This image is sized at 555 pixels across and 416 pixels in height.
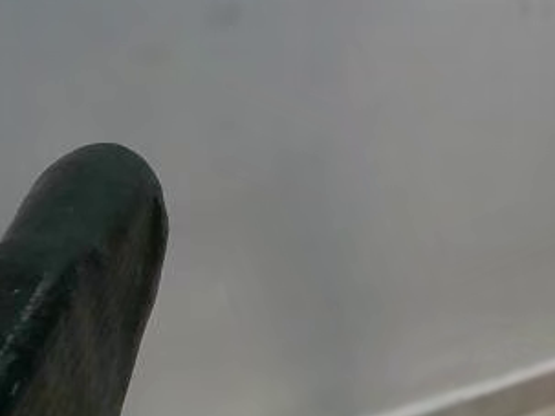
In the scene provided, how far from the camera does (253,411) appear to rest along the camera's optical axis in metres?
0.958

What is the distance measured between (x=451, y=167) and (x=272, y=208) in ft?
0.689

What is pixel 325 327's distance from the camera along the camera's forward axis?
0.913m

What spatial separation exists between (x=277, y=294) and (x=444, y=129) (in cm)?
26.4

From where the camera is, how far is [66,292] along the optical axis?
2.80 inches

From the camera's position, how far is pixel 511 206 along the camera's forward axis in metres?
0.893

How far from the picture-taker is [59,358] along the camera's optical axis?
0.224 ft

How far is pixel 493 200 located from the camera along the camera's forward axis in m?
0.882

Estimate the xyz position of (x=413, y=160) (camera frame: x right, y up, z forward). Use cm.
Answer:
(14.9, 5.3, 82.2)

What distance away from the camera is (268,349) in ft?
2.973

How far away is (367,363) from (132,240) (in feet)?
2.995

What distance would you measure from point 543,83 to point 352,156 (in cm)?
23.3

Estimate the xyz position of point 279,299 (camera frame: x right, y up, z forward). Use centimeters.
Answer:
(0.2, -10.3, 87.0)

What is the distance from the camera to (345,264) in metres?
0.870

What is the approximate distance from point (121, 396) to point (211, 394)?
0.855 metres

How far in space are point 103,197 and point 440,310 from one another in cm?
90.4

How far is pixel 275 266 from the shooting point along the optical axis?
2.765 ft

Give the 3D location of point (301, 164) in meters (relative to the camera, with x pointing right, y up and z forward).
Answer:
(0.024, 0.047, 0.790)
